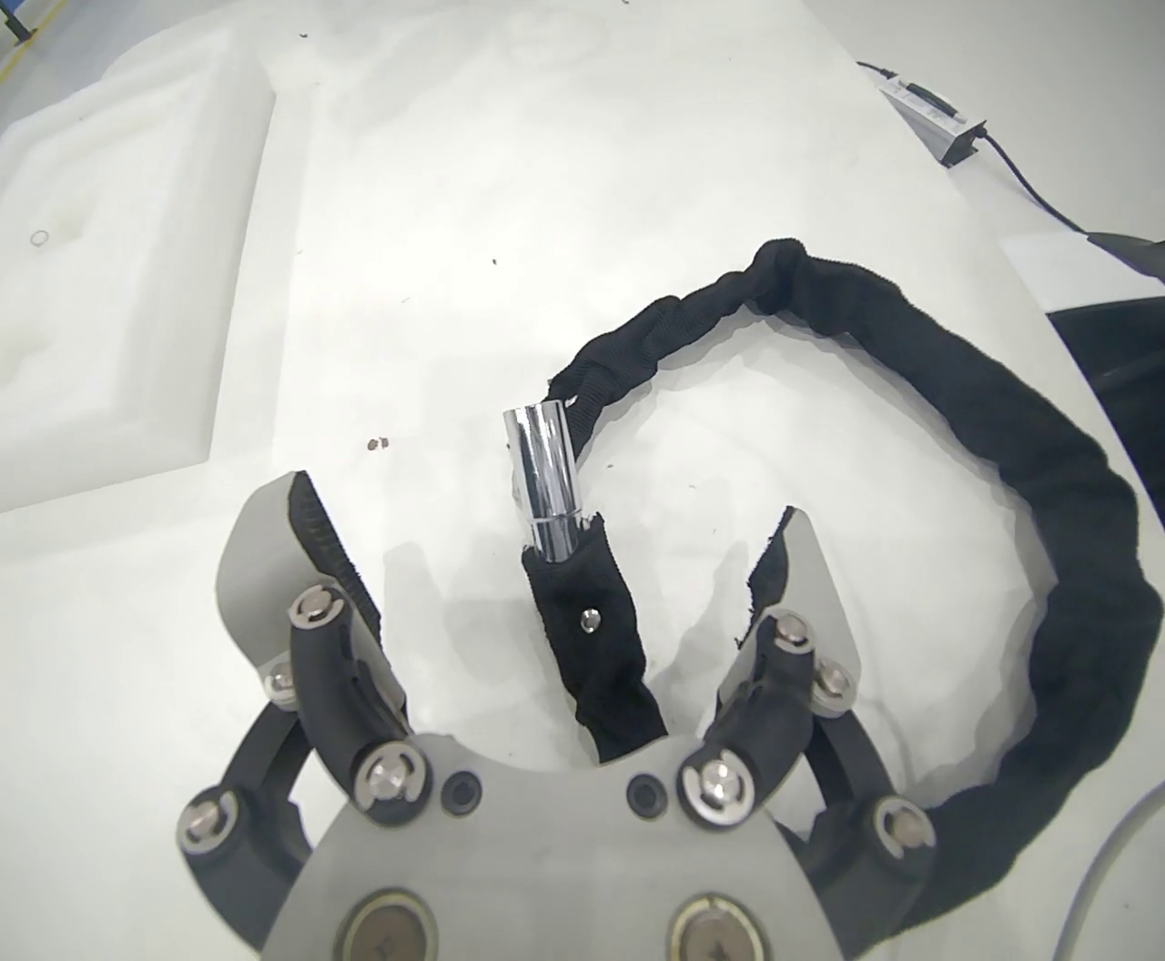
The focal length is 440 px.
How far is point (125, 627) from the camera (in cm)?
16.4
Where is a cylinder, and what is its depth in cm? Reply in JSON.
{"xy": [540, 449], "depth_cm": 13.1}
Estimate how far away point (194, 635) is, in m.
0.160
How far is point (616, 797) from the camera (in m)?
0.058
